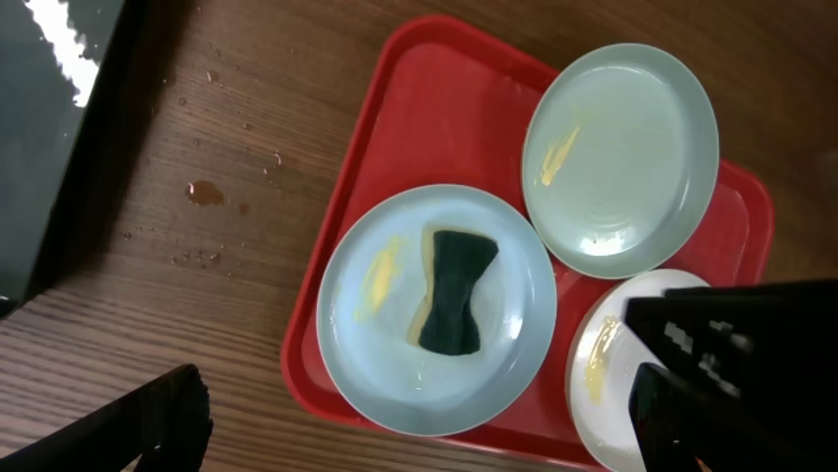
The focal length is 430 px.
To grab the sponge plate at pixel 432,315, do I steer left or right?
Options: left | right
right
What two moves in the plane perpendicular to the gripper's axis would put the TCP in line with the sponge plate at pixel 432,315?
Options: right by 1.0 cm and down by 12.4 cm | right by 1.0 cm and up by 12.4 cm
right by 1.0 cm and down by 12.4 cm
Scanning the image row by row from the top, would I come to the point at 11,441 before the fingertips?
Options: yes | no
no
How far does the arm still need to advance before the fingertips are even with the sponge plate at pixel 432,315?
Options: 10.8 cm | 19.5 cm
19.5 cm
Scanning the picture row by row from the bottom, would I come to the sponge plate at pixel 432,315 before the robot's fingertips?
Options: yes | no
no
